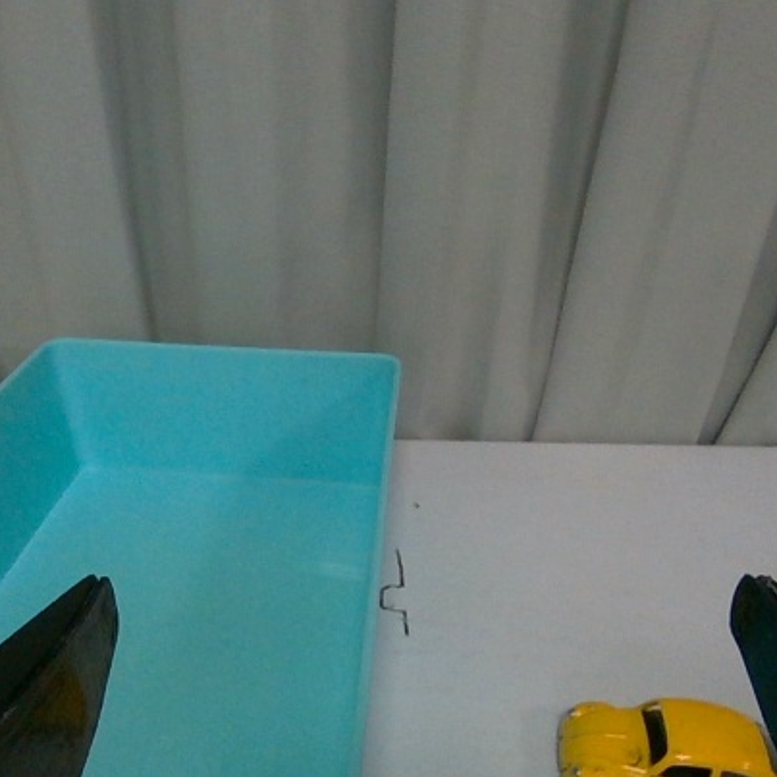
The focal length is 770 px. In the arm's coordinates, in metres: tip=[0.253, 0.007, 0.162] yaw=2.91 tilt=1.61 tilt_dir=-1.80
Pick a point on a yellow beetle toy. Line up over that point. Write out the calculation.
Yellow beetle toy: at (679, 766)
Where the gripper would land: below the picture
Error right in the picture ≈ 0.138 m
Error up in the picture ≈ 0.137 m
Picture right, in the arm's axes = (cos(yaw), sin(yaw)) = (cos(2.91), sin(2.91)) = (-0.973, 0.230)
Picture up, in the arm's axes = (-sin(yaw), cos(yaw)) = (-0.230, -0.973)
Move = error right · picture right + error up · picture up = 0.138 · (-0.973, 0.230) + 0.137 · (-0.230, -0.973) = (-0.166, -0.102) m
New position = tip + move = (0.253, 0.007) + (-0.166, -0.102) = (0.087, -0.095) m
Distance to move = √((-0.166)² + (-0.102)²) = 0.195 m
Lined up before the move (within 0.02 m)? 0.195 ≥ 0.02, so no
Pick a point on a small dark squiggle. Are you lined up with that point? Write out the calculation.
Small dark squiggle: at (403, 616)
Where the gripper would land: below the picture
Error right in the picture ≈ 0.032 m
Error up in the picture ≈ 0.260 m
Picture right, in the arm's axes = (cos(yaw), sin(yaw)) = (cos(2.91), sin(2.91)) = (-0.973, 0.230)
Picture up, in the arm's axes = (-sin(yaw), cos(yaw)) = (-0.230, -0.973)
Move = error right · picture right + error up · picture up = 0.032 · (-0.973, 0.230) + 0.260 · (-0.230, -0.973) = (-0.091, -0.246) m
New position = tip + move = (0.253, 0.007) + (-0.091, -0.246) = (0.162, -0.239) m
Distance to move = √((-0.091)² + (-0.246)²) = 0.262 m
Lined up (within 0.02 m)? 0.262 ≥ 0.02, so no
